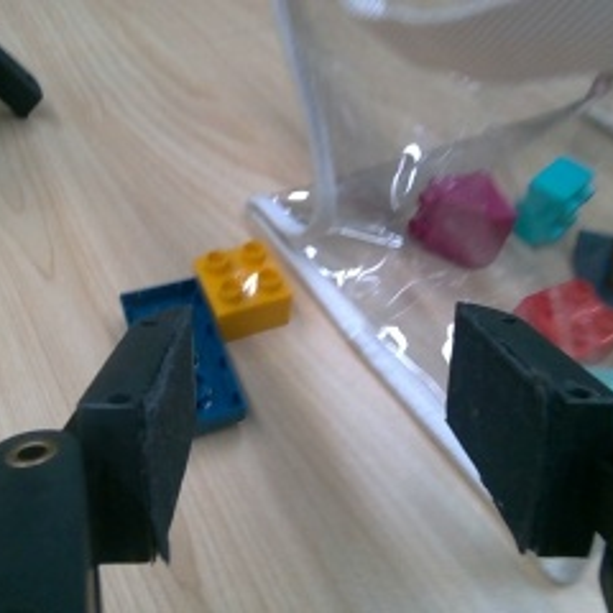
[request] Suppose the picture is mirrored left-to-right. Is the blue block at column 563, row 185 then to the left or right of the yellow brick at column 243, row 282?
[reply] left
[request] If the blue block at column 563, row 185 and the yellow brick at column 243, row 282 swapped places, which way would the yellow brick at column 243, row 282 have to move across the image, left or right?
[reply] right
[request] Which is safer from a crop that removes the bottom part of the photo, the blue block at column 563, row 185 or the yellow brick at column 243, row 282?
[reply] the blue block
